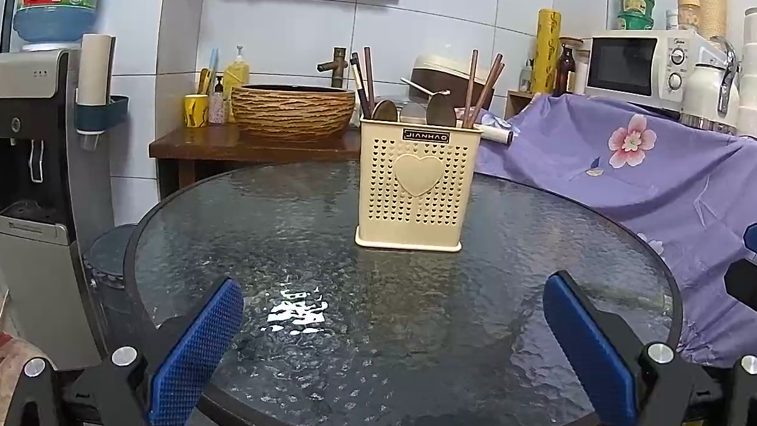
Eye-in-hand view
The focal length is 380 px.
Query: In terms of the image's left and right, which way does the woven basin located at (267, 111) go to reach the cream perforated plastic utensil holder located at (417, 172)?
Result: Right.
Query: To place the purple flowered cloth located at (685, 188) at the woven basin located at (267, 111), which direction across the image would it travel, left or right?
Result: Left.
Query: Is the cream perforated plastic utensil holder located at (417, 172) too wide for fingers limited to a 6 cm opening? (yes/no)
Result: Yes.
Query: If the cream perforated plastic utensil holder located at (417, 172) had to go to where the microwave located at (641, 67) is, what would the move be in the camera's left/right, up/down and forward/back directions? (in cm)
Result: Right: 74.8 cm, then up: 32.2 cm, then forward: 53.0 cm.
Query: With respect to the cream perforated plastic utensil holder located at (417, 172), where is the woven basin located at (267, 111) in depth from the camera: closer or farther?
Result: Farther.
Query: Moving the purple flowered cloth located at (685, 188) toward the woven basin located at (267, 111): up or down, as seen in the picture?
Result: Up.
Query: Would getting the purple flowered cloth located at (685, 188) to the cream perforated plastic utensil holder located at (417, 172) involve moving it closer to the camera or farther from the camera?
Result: Closer.
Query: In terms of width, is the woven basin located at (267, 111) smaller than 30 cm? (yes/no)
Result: Yes.
